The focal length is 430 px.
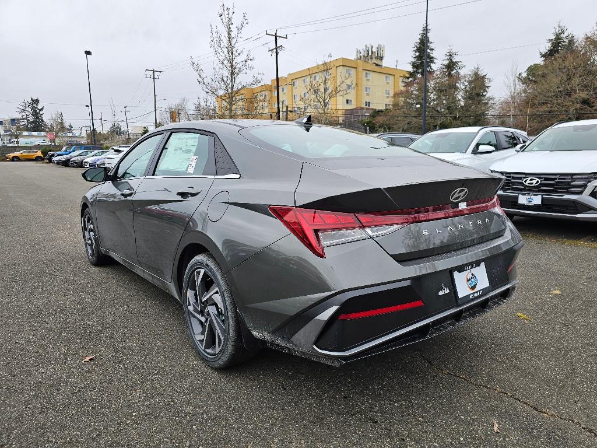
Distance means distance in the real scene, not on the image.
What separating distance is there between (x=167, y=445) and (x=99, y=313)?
1.87 meters

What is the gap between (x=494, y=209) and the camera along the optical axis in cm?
260

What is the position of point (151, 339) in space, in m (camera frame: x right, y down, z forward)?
(-1.04, 0.82, 3.03)

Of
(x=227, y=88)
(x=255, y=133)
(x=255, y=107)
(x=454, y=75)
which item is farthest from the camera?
(x=454, y=75)

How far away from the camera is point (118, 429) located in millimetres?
2057

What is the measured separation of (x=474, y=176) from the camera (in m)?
2.41

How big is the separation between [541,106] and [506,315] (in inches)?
1338

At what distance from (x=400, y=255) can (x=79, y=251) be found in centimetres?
488

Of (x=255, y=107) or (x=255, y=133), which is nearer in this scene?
(x=255, y=133)

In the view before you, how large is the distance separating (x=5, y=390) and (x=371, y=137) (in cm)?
298

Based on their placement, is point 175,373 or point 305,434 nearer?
point 305,434

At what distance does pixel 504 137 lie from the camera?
32.2ft

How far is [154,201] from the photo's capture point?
3.12 meters

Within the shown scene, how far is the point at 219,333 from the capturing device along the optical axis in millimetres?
2508

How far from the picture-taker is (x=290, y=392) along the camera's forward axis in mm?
2359

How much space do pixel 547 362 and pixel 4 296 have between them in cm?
439

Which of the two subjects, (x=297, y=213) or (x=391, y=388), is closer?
(x=297, y=213)

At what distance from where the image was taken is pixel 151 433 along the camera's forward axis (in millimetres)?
2031

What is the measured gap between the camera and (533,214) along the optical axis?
5828mm

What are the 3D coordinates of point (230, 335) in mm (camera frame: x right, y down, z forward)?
(-379, 623, 2387)

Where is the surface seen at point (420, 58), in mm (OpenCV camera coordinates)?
(15503, -20979, 54312)

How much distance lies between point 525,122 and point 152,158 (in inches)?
1454

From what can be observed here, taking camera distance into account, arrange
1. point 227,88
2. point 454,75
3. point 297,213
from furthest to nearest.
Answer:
point 454,75 → point 227,88 → point 297,213
